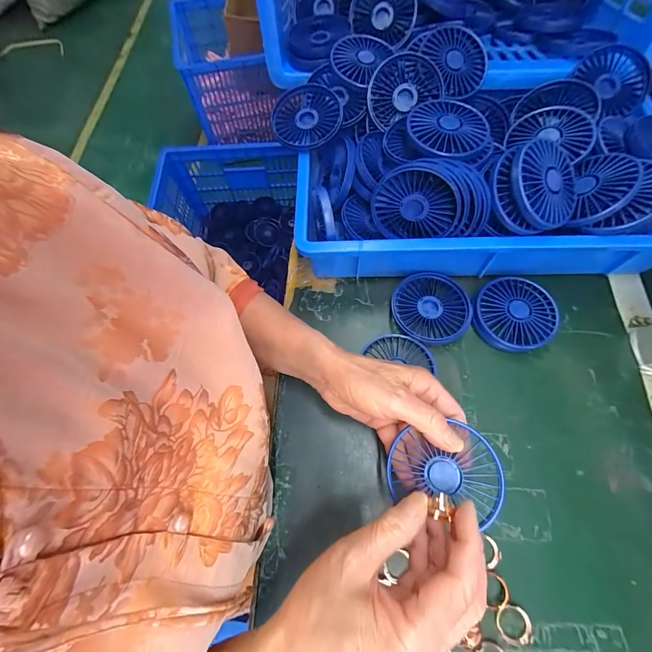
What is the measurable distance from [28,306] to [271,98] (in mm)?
1340

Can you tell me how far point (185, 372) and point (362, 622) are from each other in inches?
7.12

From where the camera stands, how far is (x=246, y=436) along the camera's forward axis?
237 millimetres

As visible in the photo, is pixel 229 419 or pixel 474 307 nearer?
pixel 229 419

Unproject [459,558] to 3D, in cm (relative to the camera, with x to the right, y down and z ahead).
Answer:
(7.9, 13.8, 18.9)

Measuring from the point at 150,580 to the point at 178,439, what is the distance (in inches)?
3.12

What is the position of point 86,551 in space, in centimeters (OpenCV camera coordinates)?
(-11.7, 11.0, 15.5)

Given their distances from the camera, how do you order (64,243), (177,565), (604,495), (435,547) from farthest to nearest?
(604,495) → (435,547) → (177,565) → (64,243)

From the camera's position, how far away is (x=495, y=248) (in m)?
0.33

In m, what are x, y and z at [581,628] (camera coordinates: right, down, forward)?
(0.218, 0.258, 0.271)

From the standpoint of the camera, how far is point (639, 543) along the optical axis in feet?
0.96

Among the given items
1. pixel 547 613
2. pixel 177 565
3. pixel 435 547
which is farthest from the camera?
pixel 547 613

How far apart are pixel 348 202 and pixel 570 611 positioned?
449mm

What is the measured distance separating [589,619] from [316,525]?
0.25 metres

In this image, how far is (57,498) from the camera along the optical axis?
0.14 metres

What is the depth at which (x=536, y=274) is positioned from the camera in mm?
388

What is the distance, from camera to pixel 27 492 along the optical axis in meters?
0.14

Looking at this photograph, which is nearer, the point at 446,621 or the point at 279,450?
the point at 446,621

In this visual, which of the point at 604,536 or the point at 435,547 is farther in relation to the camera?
the point at 604,536

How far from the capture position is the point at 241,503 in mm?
224

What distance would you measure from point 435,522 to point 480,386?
0.17 meters

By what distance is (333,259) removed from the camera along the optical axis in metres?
0.35

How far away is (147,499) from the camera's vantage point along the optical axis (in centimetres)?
19.2
